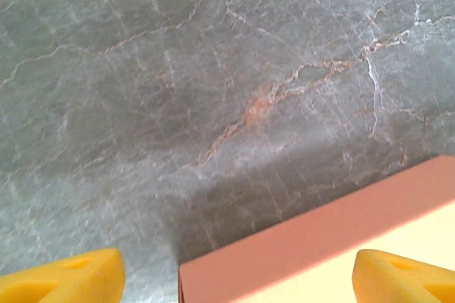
Input: Describe the move, relative to the hand, that would put the fingertips at the box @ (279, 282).
Output: Right by 15 millimeters, down by 19 millimeters, forward by 10 millimeters.
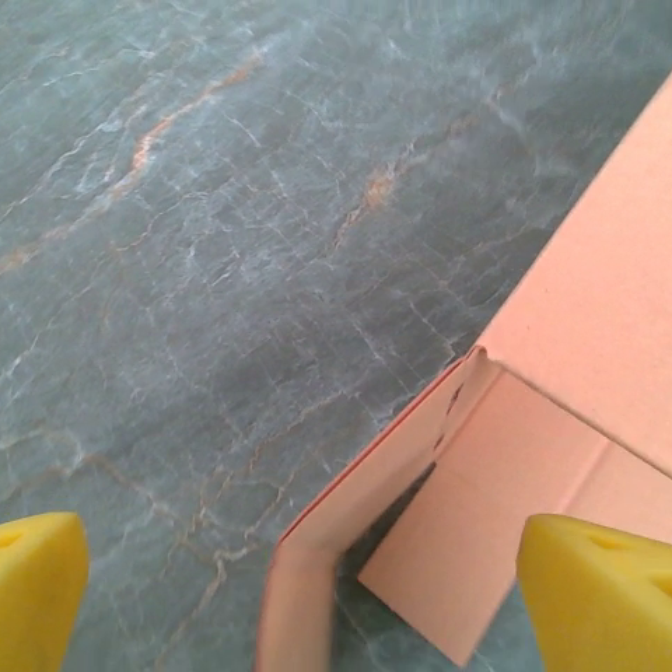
Input: Describe the move, relative to the hand, that would put the fingertips at the paper box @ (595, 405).
Output: Right by 45 millimeters, up by 26 millimeters, forward by 2 millimeters.
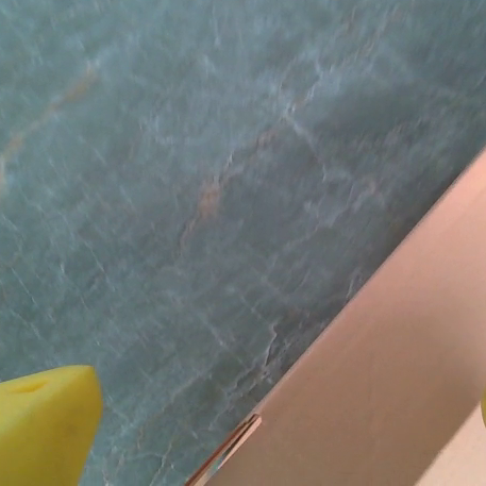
Input: Describe the move, relative to the hand, that would put the fingertips at the box @ (376, 398).
Output: Right by 22 millimeters, down by 12 millimeters, forward by 8 millimeters.
